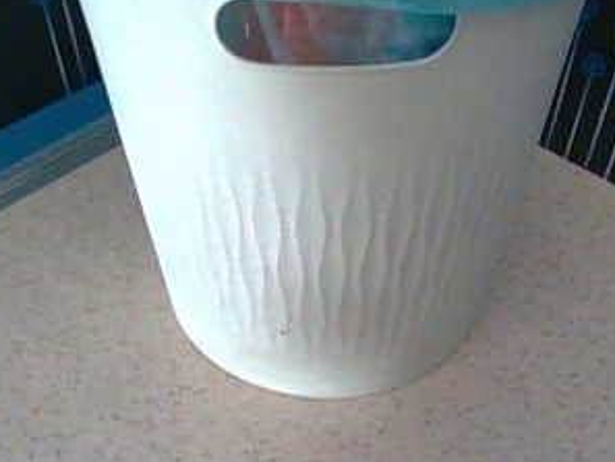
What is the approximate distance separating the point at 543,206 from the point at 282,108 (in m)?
0.351

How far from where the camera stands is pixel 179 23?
311 millimetres

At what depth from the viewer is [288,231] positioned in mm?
380

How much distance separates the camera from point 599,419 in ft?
1.579

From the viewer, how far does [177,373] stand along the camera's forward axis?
0.507 metres

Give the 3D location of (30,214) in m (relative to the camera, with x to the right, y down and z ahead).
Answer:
(-0.210, -0.012, 0.616)

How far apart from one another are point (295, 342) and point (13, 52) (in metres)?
0.397

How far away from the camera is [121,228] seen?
0.604 metres

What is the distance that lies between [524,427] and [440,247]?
5.72 inches

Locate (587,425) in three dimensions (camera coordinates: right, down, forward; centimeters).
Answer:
(16.8, 11.7, 47.8)

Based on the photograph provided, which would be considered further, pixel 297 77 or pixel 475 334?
pixel 475 334

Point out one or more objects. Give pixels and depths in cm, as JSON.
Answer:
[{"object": "bin", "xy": [340, 206], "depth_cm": 36.6}]

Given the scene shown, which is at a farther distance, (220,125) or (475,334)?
(475,334)

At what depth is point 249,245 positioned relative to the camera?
1.298 ft

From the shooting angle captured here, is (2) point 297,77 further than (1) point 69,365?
No

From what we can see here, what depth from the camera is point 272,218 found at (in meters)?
0.376

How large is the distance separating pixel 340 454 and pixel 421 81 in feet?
0.784

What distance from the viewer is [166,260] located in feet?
1.552
